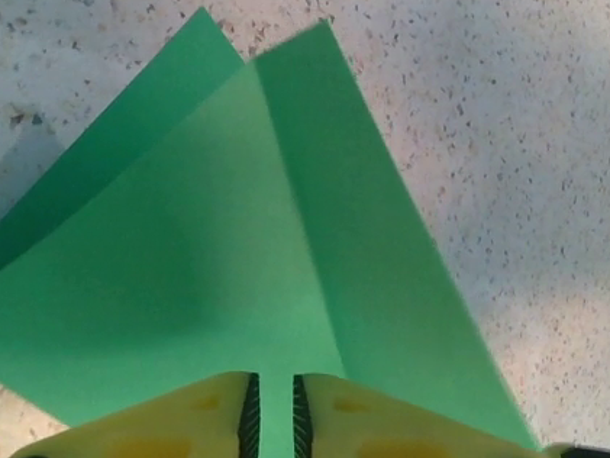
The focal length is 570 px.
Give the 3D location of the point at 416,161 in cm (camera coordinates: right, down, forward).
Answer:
(3.9, -2.4, 19.9)

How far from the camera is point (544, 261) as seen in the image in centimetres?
27.4

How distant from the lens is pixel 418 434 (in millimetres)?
73

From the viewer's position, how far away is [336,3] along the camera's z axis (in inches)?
6.57

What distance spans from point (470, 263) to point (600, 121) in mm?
145

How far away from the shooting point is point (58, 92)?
11.3 cm

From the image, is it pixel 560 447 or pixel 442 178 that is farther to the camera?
pixel 442 178

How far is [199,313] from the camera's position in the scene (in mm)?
127

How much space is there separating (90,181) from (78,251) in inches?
0.63

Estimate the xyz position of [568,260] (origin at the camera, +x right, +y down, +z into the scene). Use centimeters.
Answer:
(13.2, 1.5, 29.3)

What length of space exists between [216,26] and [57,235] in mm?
66

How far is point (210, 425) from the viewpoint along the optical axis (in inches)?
2.86

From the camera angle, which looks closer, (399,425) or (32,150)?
(399,425)

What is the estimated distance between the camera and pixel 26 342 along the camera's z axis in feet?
0.36

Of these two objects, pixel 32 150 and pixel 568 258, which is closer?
pixel 32 150

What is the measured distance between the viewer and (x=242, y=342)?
0.440 ft

